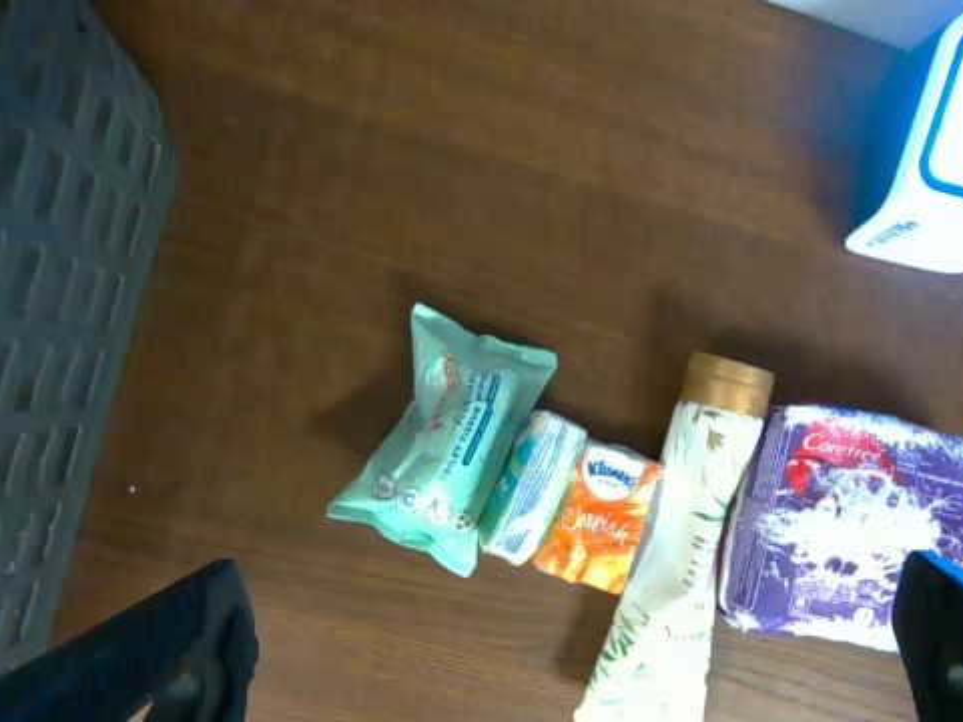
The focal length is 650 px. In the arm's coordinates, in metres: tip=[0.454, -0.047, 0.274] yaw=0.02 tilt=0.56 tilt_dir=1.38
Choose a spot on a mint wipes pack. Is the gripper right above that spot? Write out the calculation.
Mint wipes pack: pixel (418, 494)
Going straight down, the gripper lands at: (514, 472)
Gap right in the image ≈ -0.046 m
Gap up in the image ≈ -0.011 m
Image right, in the arm's axes = (cos(yaw), sin(yaw)) = (cos(0.02), sin(0.02)) = (1.000, 0.020)
Image up, in the arm's axes = (-sin(yaw), cos(yaw)) = (-0.020, 1.000)
Move = gap right × image right + gap up × image up = -0.046 × (1.000, 0.020) + (-0.011) × (-0.020, 1.000) = (-0.046, -0.012) m
Goal = tip + move = (0.454, -0.047) + (-0.046, -0.012) = (0.408, -0.059) m
Distance to move = √((-0.046)² + (-0.012)²) = 0.048 m
Lined up (within 0.02 m)? 0.048 ≥ 0.02, so no
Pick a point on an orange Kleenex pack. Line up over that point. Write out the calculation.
Orange Kleenex pack: pixel (596, 532)
Going straight down, the gripper lands at: (514, 472)
Gap right in the image ≈ 0.045 m
Gap up in the image ≈ -0.033 m
Image right, in the arm's axes = (cos(yaw), sin(yaw)) = (cos(0.02), sin(0.02)) = (1.000, 0.020)
Image up, in the arm's axes = (-sin(yaw), cos(yaw)) = (-0.020, 1.000)
Move = gap right × image right + gap up × image up = 0.045 × (1.000, 0.020) + (-0.033) × (-0.020, 1.000) = (0.046, -0.032) m
Goal = tip + move = (0.454, -0.047) + (0.046, -0.032) = (0.500, -0.079) m
Distance to move = √(0.046² + (-0.032)²) = 0.056 m
Lined up before moving (within 0.02 m)? 0.056 ≥ 0.02, so no
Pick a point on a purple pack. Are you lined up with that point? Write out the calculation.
Purple pack: pixel (863, 492)
Going straight down, the gripper lands at: (514, 472)
Gap right in the image ≈ 0.179 m
Gap up in the image ≈ -0.009 m
Image right, in the arm's axes = (cos(yaw), sin(yaw)) = (cos(0.02), sin(0.02)) = (1.000, 0.020)
Image up, in the arm's axes = (-sin(yaw), cos(yaw)) = (-0.020, 1.000)
Move = gap right × image right + gap up × image up = 0.179 × (1.000, 0.020) + (-0.009) × (-0.020, 1.000) = (0.179, -0.005) m
Goal = tip + move = (0.454, -0.047) + (0.179, -0.005) = (0.633, -0.052) m
Distance to move = √(0.179² + (-0.005)²) = 0.179 m
Lined up (within 0.02 m)? 0.179 ≥ 0.02, so no
